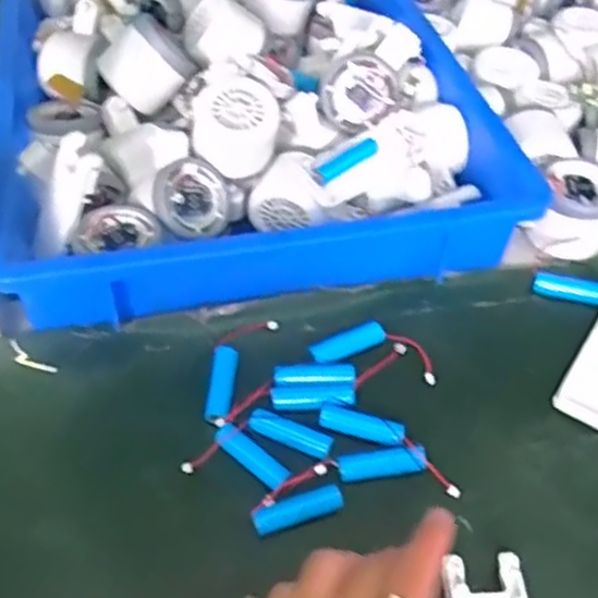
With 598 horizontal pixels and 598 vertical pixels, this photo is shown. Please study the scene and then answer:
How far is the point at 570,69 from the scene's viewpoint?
67.3 cm

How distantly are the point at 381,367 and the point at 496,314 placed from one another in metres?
0.10

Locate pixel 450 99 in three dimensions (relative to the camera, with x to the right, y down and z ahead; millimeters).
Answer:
(122, -160, 596)

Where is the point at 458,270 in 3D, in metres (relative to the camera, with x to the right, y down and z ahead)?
(0.112, -0.020, 0.522)

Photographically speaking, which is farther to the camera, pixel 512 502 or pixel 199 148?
pixel 199 148

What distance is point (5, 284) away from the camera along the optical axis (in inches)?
16.74

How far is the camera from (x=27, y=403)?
0.46 m

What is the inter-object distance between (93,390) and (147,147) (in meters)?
0.18

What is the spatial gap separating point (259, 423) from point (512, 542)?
0.15 metres

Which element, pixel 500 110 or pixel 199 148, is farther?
pixel 500 110

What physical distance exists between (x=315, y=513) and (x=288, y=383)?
8.5cm

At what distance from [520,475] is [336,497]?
110mm

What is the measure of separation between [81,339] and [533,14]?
1.837ft

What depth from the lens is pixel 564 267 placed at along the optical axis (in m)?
0.55

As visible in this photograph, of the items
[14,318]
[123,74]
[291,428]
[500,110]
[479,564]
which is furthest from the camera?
[500,110]

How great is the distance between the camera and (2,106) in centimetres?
54.3

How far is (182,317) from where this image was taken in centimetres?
48.7

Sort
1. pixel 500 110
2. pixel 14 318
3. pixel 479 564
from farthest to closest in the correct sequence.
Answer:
1. pixel 500 110
2. pixel 14 318
3. pixel 479 564

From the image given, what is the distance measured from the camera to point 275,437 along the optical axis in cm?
43.2

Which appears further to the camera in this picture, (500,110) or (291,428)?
(500,110)

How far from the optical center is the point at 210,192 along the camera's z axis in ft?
1.69

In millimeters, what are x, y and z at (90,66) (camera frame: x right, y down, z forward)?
(-166, -185, 576)

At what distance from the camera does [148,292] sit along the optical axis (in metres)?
0.46
